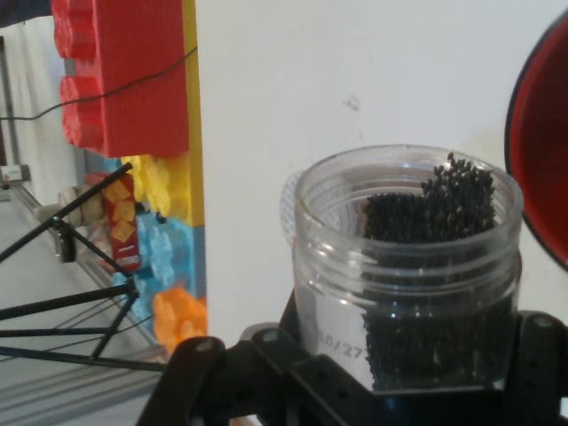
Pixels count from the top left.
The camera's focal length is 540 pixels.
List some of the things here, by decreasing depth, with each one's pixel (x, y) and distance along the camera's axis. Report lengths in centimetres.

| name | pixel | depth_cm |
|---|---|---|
| red snack box | [118, 197] | 110.6 |
| black metal tripod | [56, 222] | 102.6 |
| blue toy block | [178, 248] | 100.5 |
| yellow toy block | [172, 186] | 98.2 |
| red toy block | [113, 44] | 85.2 |
| red bowl | [536, 132] | 29.3 |

